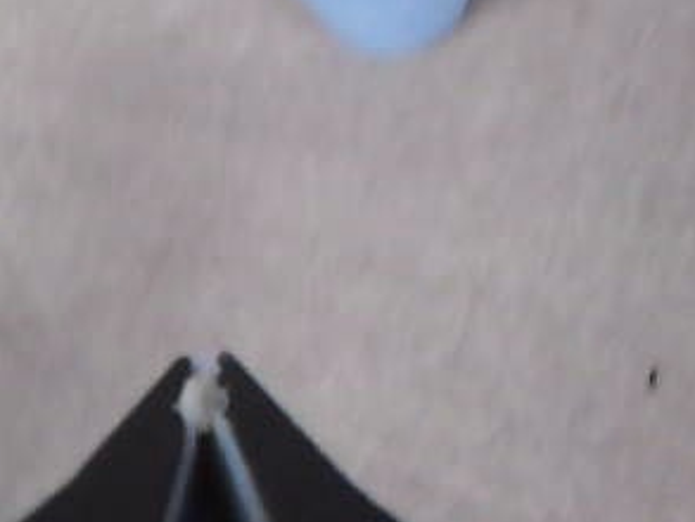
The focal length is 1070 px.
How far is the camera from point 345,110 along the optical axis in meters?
0.39

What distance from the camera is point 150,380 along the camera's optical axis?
37.4 centimetres

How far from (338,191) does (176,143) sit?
70 mm

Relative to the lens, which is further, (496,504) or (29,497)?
(29,497)

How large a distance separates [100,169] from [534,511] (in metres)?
0.20

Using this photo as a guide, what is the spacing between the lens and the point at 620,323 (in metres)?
0.34

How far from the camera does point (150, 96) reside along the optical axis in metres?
0.42

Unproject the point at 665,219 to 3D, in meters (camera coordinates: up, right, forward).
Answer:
(0.014, 0.097, 0.348)

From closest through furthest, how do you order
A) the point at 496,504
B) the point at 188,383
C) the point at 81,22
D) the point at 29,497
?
the point at 188,383 → the point at 496,504 → the point at 29,497 → the point at 81,22

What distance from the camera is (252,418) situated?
11.3cm

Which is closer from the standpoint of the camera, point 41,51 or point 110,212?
point 110,212

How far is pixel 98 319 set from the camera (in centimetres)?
38.7

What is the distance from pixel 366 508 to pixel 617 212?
0.27m

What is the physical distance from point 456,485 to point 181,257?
126 mm

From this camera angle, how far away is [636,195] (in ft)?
1.16

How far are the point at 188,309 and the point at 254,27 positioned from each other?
118 mm

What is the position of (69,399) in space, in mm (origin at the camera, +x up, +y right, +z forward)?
(-50, -99, 379)

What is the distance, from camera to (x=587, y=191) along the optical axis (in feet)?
1.17

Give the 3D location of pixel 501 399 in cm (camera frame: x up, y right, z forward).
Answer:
(-4.2, 4.6, 34.1)

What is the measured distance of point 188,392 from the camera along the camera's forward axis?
11.7 centimetres

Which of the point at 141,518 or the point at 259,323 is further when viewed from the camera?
the point at 259,323

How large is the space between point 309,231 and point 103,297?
8.1 cm

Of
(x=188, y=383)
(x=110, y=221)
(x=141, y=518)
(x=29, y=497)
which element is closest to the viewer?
(x=141, y=518)
